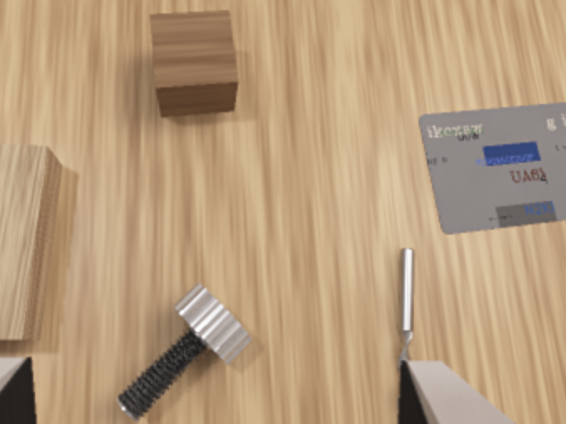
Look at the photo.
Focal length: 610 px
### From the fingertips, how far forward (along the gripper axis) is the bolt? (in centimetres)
10.6

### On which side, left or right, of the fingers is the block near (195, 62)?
left

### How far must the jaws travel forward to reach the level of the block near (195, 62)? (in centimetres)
14.9

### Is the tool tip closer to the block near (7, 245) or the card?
block

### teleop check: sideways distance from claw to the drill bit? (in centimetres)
right by 5.7

